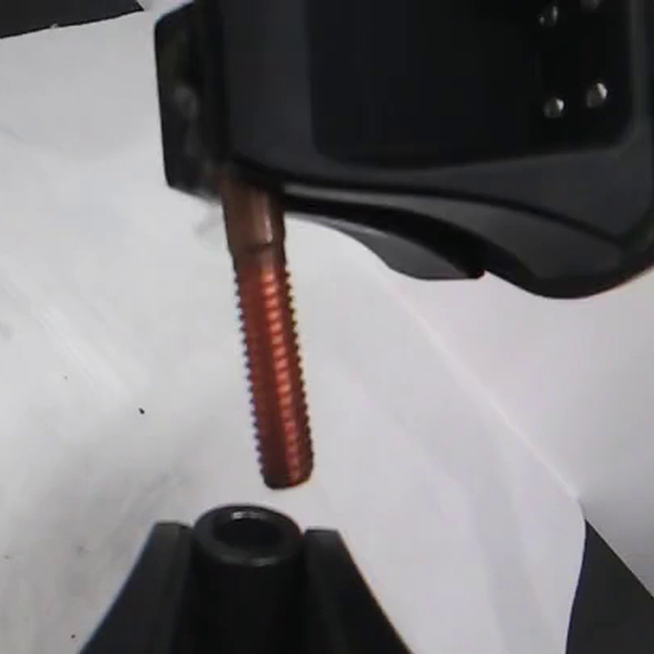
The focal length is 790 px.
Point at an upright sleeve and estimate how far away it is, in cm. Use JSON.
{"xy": [249, 633], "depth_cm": 9.7}
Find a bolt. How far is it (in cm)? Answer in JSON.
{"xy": [266, 361], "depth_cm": 10.3}
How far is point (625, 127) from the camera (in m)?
0.098
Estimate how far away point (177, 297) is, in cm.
45.4
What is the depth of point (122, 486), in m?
0.356
